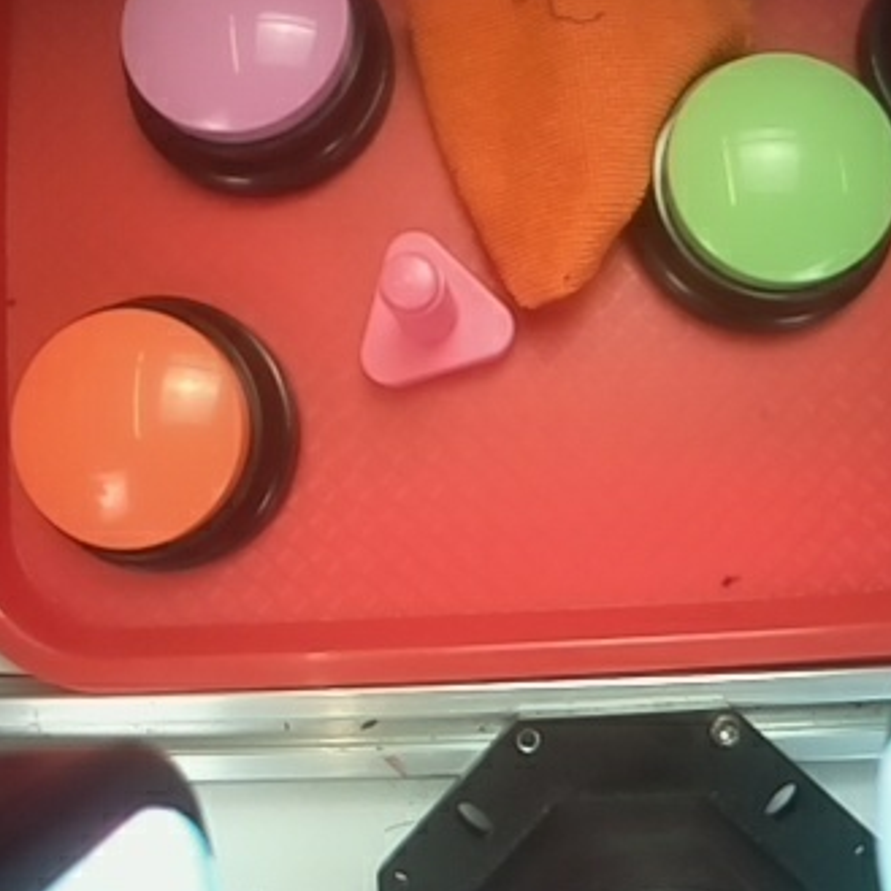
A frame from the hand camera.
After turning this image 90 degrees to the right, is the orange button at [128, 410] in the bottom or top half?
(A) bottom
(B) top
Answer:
B
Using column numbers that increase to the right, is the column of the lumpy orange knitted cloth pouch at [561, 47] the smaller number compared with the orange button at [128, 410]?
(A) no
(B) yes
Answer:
A
